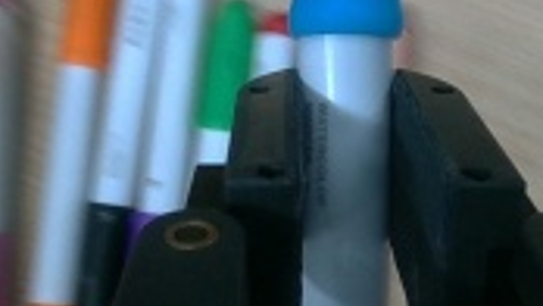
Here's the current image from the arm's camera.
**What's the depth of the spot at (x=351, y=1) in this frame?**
9.8 centimetres

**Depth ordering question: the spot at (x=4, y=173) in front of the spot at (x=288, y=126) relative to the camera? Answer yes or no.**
no

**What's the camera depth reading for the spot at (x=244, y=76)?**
22.8 centimetres

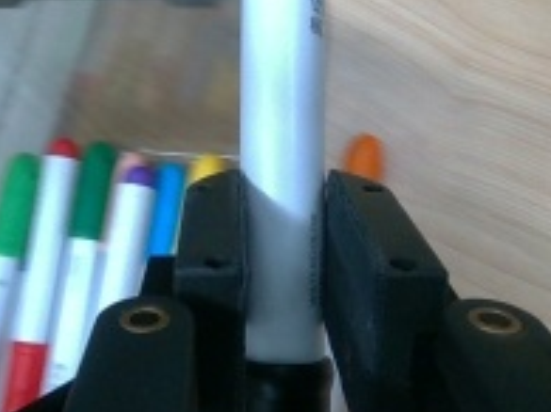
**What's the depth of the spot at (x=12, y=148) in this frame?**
29.9 centimetres

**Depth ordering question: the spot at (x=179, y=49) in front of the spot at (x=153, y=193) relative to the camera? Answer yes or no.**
no

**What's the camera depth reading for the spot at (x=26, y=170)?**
26.3 centimetres

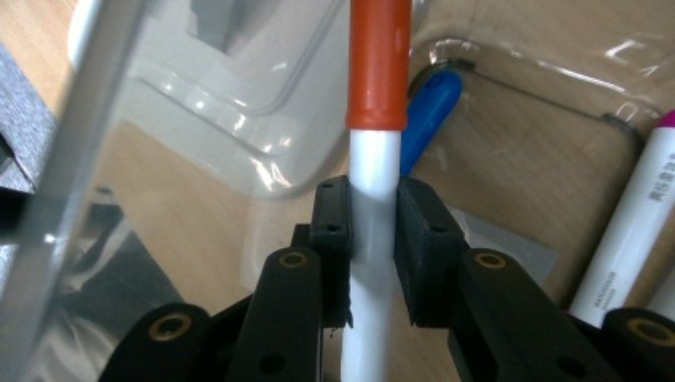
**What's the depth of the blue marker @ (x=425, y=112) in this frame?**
14.6 centimetres

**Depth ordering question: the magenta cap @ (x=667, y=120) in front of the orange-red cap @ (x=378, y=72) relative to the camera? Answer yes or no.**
no

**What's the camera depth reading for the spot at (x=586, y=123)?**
15.0 centimetres

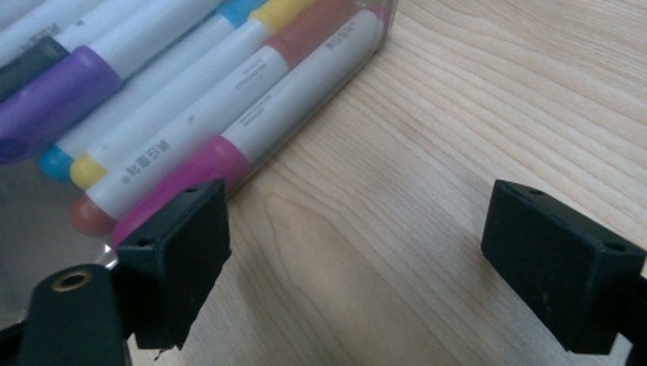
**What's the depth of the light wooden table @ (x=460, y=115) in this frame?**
13.1 centimetres

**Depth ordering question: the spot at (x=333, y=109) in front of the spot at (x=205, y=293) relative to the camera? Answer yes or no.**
no

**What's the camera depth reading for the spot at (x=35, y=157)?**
9.6 centimetres

